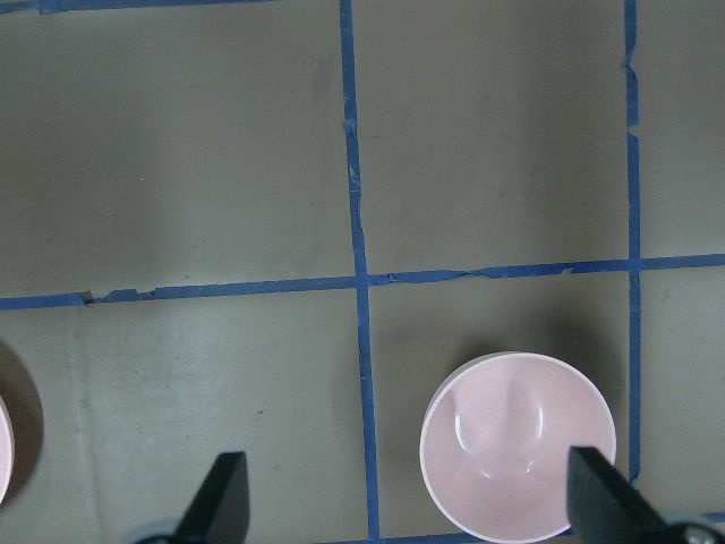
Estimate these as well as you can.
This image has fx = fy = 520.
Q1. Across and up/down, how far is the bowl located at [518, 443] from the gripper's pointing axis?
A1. 4.8 in right, 4.7 in down

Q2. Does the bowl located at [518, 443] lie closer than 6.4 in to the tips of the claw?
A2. no

